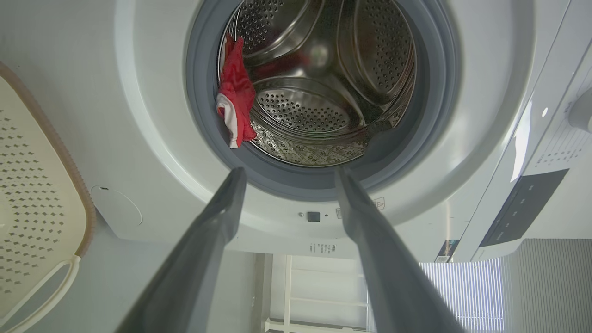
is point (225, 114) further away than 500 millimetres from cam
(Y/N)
N
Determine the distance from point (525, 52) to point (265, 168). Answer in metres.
0.364 metres
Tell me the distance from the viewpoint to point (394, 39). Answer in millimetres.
553 millimetres
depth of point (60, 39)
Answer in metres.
0.271 metres
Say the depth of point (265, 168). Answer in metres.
0.397 metres
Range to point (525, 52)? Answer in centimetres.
22.6 centimetres
